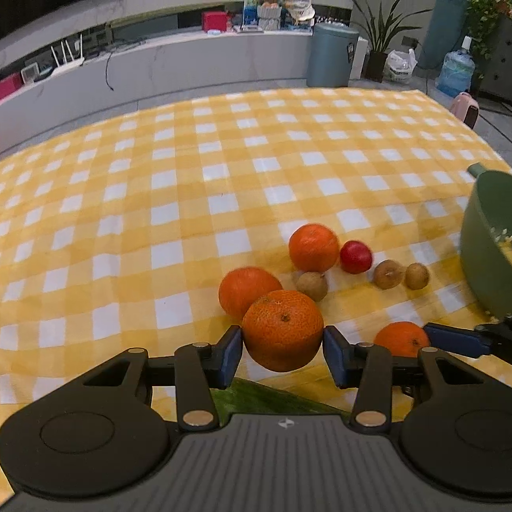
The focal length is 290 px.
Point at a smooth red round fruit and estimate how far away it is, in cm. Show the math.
Pixel: (355, 255)
Edges: (356, 240), (356, 273)
Size in pixels = 273 - 240 = 33 px
True size ~ 3.0 cm
Distance = focal length * true size / size in pixels = 290 * 3.0 / 33 = 26.4 cm
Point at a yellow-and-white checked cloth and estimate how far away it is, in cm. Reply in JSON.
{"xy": [106, 235], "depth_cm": 26.7}
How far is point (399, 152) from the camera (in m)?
0.40
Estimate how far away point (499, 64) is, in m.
1.66
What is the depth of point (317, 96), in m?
0.49
